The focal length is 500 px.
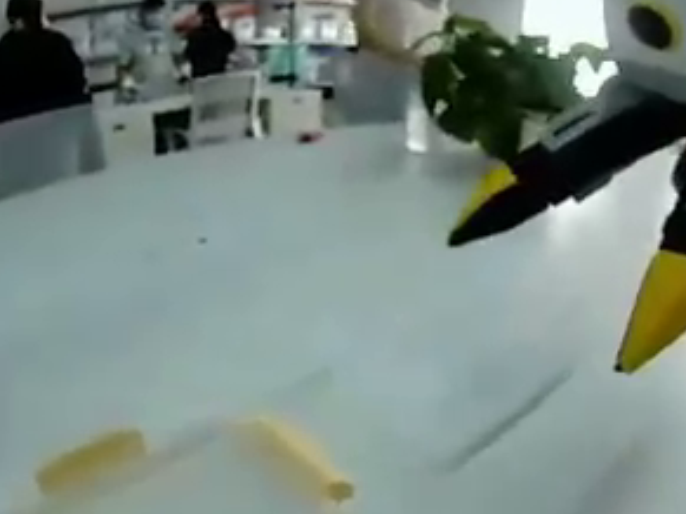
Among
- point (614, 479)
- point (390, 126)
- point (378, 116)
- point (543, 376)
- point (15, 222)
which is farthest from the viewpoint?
point (378, 116)

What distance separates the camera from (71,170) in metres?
1.047

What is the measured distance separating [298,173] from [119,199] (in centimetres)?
30.5

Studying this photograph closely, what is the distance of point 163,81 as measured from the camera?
3.779 m

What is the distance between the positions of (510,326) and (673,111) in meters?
0.216

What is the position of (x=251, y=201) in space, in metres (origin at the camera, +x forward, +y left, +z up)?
(0.689, 0.127, 0.079)

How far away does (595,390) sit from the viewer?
0.298m

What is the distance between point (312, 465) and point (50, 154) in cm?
108.8

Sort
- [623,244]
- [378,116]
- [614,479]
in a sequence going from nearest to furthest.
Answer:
[614,479]
[623,244]
[378,116]

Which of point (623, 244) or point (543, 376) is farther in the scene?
point (623, 244)

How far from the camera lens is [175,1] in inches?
170.24

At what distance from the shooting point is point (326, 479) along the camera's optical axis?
0.225 m

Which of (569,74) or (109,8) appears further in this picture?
(109,8)

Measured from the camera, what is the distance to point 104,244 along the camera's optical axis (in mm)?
564

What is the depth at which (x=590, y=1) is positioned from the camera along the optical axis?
176.68 inches

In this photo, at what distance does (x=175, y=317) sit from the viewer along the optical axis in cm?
38.8

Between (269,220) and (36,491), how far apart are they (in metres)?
0.436

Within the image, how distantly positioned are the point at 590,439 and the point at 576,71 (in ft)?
2.364

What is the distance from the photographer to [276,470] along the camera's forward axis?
0.237 meters

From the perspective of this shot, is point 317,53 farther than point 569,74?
Yes

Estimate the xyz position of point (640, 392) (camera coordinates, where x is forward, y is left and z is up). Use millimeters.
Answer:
(294, -206, -85)

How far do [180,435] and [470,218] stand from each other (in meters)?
0.197

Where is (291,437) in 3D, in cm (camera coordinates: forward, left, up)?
(24.7, 2.8, -9.2)
